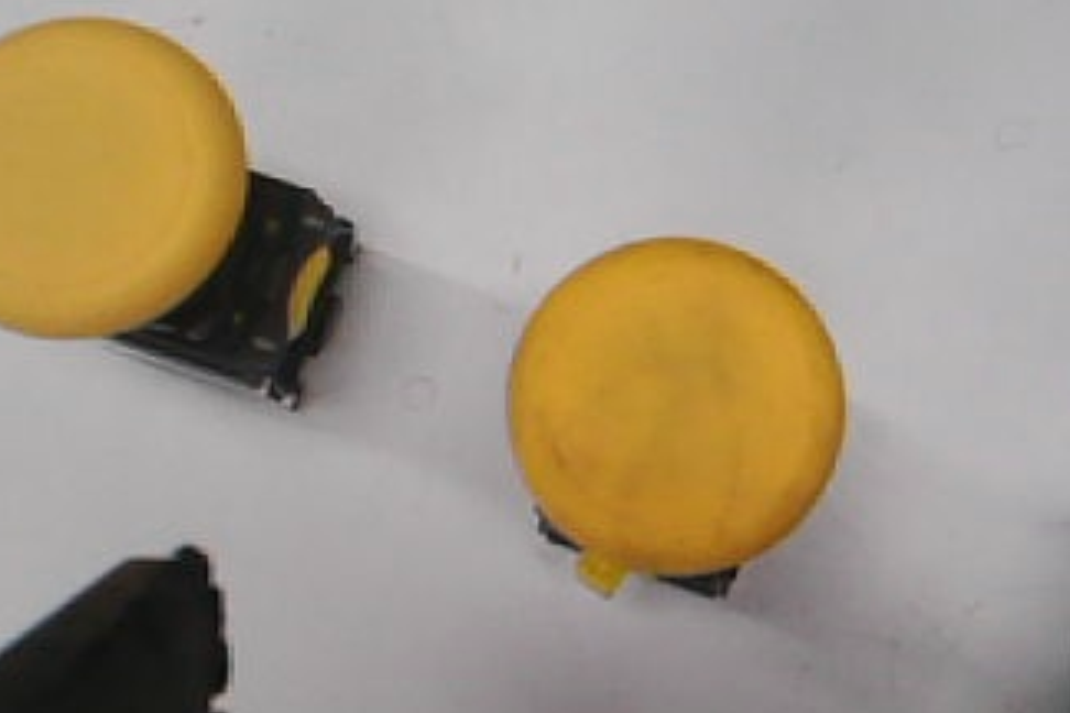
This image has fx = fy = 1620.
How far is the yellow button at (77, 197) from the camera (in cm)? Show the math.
Real size ≈ 3.8 cm
Edge pixels: (77, 21), (77, 335)
Apparent size = 335 − 21 = 314 px
Depth = focal length × real size ÷ apparent size = 1620 × 3.8 ÷ 314 = 19.6 cm
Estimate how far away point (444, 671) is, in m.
0.25
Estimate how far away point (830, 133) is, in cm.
26.7
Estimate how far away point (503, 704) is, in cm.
24.6
